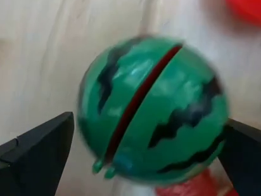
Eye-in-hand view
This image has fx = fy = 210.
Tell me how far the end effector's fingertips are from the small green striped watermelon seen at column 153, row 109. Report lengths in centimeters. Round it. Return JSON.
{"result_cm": 4}
